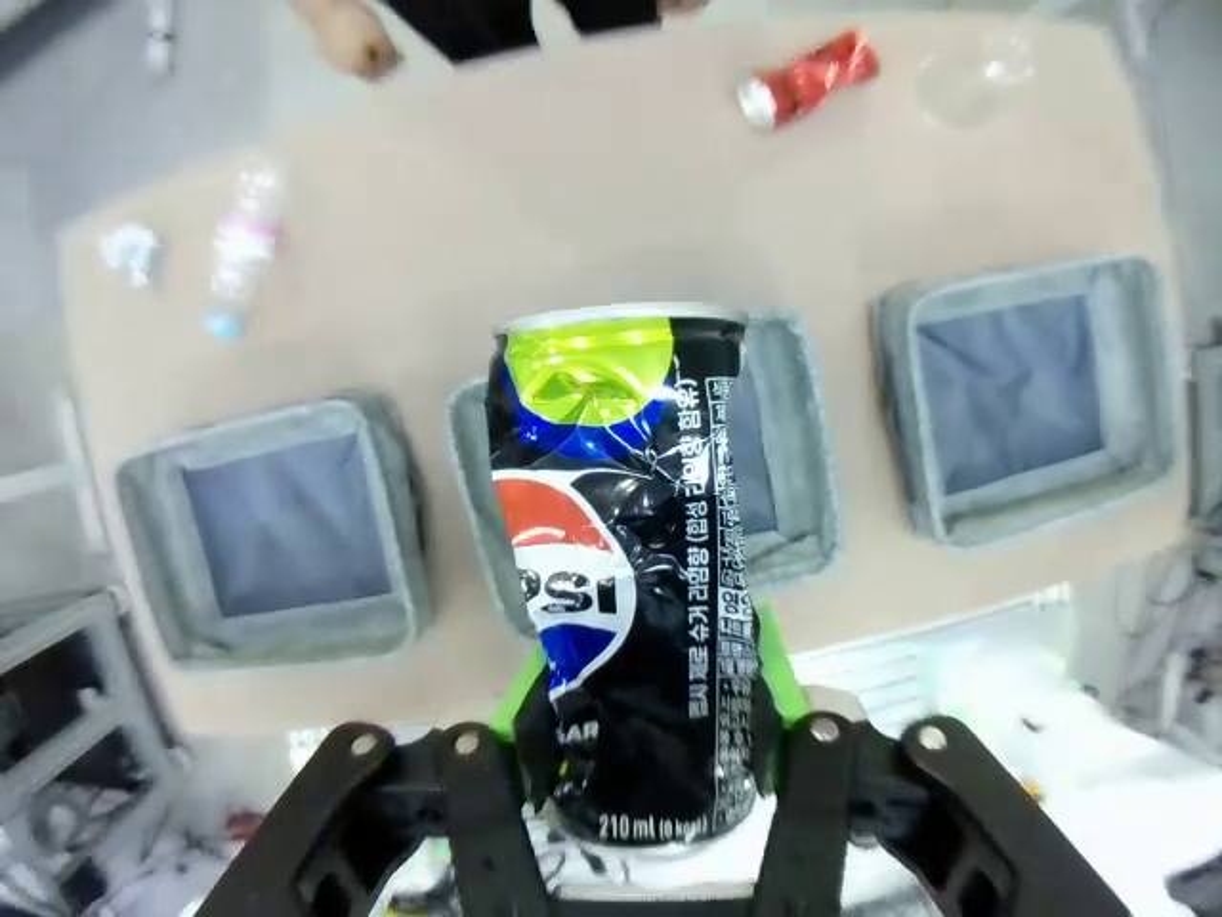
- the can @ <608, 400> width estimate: 4.0cm
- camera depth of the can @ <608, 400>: 11.5cm
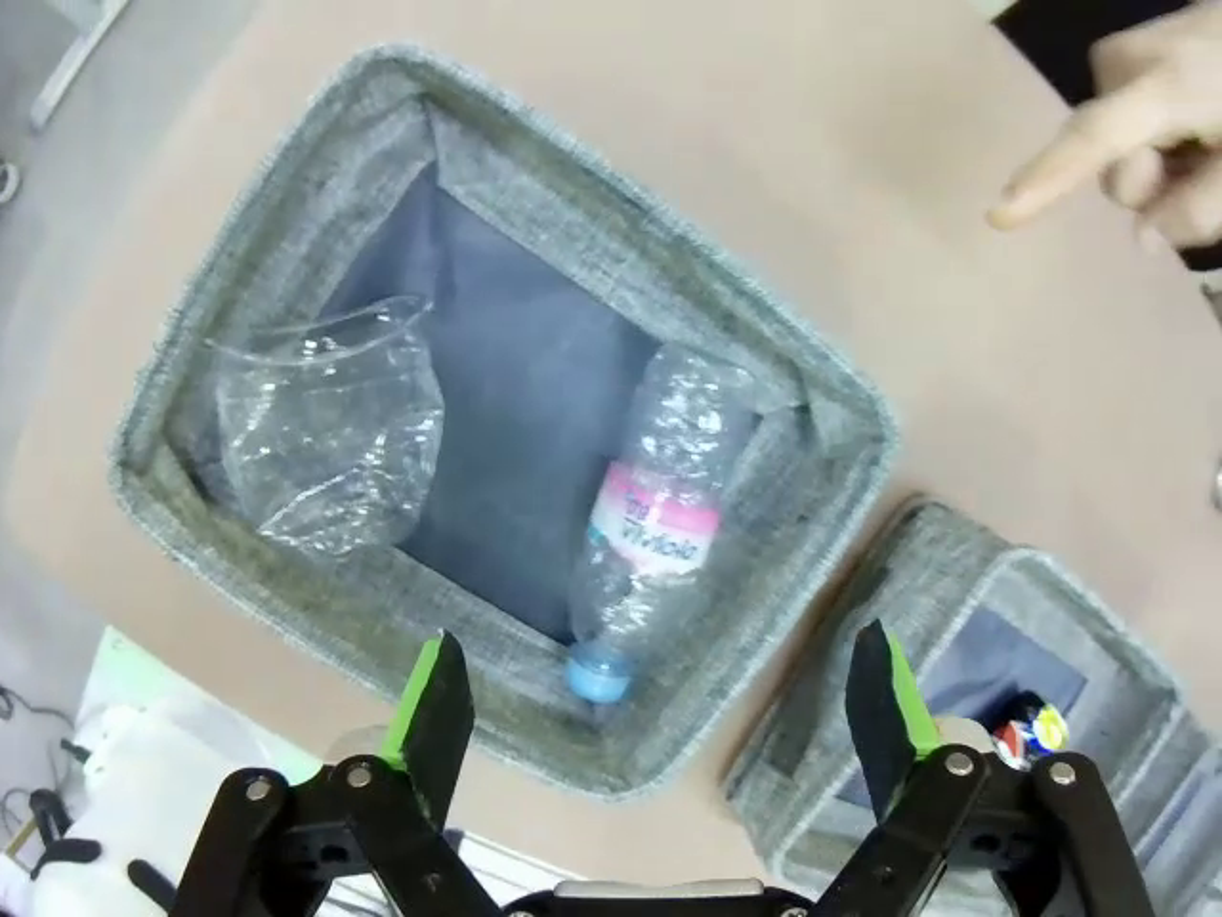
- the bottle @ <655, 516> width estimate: 5.3cm
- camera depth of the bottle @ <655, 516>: 29.4cm
